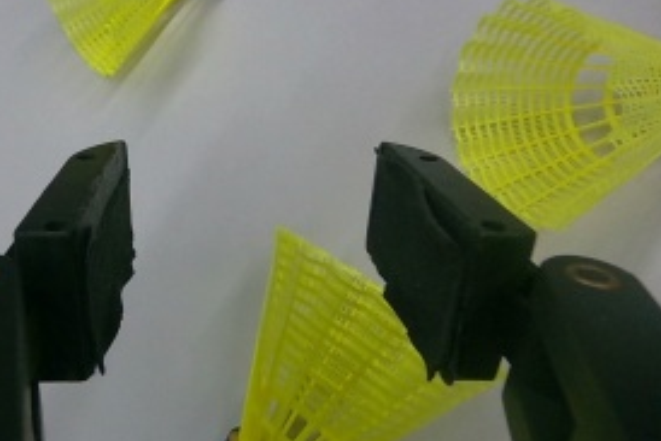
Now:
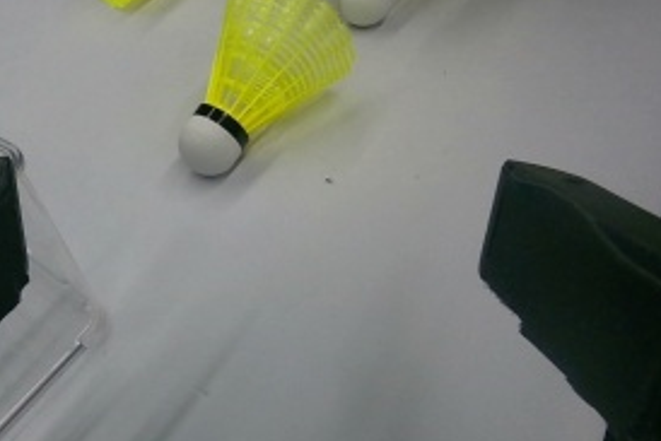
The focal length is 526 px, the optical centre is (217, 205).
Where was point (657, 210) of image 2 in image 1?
out of view
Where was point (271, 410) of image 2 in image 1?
out of view
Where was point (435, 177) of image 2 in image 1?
out of view
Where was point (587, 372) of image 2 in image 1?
on the gripper
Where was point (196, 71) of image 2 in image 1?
[226, 235]
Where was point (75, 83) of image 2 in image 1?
hidden
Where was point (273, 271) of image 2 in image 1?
out of view
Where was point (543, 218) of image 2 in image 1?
on the gripper
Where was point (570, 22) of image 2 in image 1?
out of view
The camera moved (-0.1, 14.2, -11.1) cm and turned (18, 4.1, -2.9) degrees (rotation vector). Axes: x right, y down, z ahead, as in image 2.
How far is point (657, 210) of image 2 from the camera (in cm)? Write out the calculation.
In image 1: out of view, so can't triangulate
Estimated depth ~ 18.2 cm
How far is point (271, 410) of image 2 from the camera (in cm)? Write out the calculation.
In image 1: out of view, so can't triangulate
Estimated depth ~ 15.7 cm
